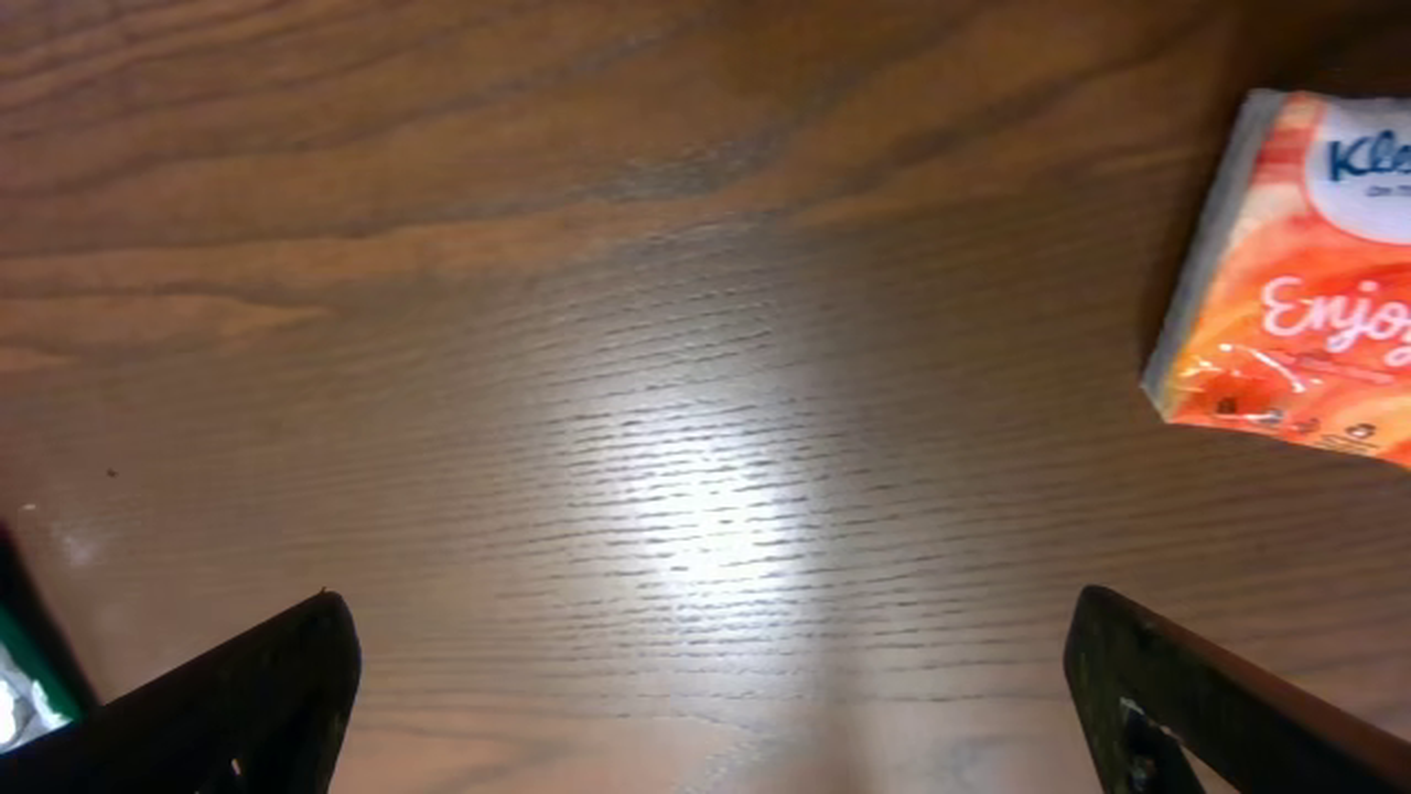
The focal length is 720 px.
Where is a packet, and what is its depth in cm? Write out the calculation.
Pixel: (1282, 360)
Opposite edges: (1275, 434), (1301, 94)
Apparent size = sqrt((1301 - 1275)**2 + (434 - 94)**2) = 341 px
True size ~ 6.9 cm
Depth = focal length * true size / apparent size = 720 * 6.9 / 341 = 14.6 cm
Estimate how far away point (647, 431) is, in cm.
21.6
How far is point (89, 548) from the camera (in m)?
0.277
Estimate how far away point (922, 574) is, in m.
0.220
